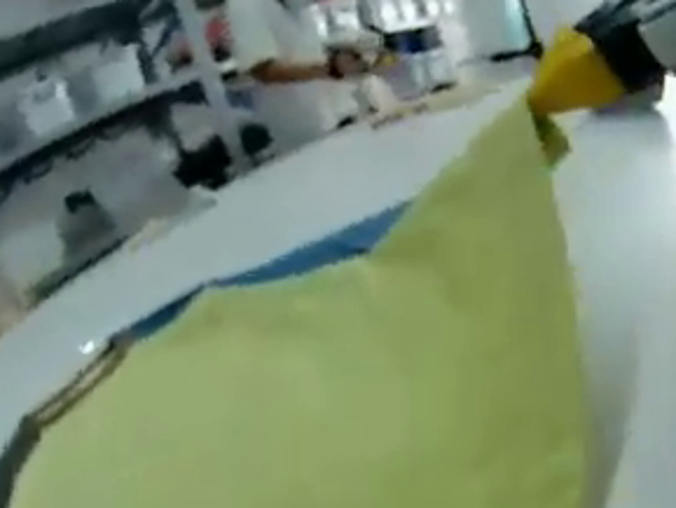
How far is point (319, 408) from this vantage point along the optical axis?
239 millimetres

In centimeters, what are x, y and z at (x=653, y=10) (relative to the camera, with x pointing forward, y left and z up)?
(16.2, -12.4, 11.1)

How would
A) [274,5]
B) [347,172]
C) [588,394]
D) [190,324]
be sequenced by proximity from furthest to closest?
[274,5] → [347,172] → [190,324] → [588,394]

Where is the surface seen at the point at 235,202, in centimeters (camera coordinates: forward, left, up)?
(101.0, 21.2, 10.9)

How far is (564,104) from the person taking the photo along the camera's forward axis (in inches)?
8.27

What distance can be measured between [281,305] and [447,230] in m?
0.152

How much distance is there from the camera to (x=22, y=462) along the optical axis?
12.47 inches

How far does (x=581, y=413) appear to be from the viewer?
0.169 metres

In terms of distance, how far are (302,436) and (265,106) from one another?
170.5cm

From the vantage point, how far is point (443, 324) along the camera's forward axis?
0.829ft

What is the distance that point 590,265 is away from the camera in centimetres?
28.2

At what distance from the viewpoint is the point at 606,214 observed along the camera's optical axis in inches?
13.44

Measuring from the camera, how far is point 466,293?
24.4 cm

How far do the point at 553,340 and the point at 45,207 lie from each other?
2.951 m

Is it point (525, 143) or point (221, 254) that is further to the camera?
point (221, 254)

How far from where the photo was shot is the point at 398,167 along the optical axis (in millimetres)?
740

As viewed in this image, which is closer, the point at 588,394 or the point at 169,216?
the point at 588,394

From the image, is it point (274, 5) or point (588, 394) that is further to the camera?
point (274, 5)

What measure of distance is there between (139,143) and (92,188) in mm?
1309

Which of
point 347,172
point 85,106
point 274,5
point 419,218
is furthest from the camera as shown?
point 85,106

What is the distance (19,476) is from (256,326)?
225mm

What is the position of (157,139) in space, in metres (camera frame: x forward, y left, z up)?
(3.034, 1.175, 0.763)

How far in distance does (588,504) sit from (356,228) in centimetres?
39.5
